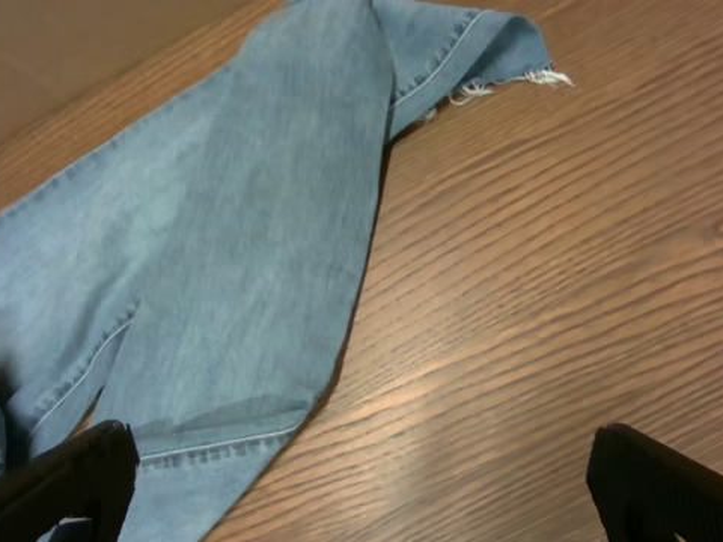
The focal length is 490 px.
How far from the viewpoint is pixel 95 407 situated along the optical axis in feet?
1.272

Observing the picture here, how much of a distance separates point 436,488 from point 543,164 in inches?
9.42

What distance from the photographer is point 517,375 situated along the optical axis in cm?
32.6

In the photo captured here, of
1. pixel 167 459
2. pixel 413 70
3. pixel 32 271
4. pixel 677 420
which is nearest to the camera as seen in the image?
pixel 677 420

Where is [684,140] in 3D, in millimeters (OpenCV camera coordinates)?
(228, -92, 341)

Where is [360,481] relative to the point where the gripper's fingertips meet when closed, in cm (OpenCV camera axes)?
(0.0, 10.7, 23.5)

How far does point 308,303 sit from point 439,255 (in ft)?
0.341

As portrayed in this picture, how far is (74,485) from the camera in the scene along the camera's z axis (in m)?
0.076

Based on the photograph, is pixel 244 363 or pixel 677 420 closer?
pixel 677 420

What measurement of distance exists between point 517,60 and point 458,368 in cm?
24.3

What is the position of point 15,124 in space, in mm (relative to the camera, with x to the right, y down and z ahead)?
(-333, -142, 466)

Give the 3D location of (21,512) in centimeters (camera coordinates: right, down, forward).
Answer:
(-4.5, 3.2, 6.5)

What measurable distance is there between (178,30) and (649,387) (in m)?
0.485

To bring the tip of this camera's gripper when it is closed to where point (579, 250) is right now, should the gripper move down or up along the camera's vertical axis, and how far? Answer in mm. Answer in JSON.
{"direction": "up", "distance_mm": 49}

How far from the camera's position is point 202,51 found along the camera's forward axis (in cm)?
45.2

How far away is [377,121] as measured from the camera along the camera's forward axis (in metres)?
0.394

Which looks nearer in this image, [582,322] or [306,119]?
[582,322]

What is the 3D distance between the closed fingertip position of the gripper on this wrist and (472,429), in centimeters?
25.0

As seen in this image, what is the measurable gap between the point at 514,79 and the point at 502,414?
0.253 meters

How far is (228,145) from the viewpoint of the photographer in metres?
0.420

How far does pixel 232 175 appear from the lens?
411 mm

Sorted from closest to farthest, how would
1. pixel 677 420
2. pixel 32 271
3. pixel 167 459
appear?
pixel 677 420, pixel 167 459, pixel 32 271

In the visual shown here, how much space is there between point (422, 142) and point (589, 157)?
0.403 feet

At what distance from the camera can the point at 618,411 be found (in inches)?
12.13

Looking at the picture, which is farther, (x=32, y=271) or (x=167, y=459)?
(x=32, y=271)

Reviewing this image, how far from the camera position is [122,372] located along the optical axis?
1.268 ft

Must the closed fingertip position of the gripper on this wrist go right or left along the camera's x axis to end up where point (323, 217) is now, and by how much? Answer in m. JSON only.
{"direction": "left", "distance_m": 0.030}
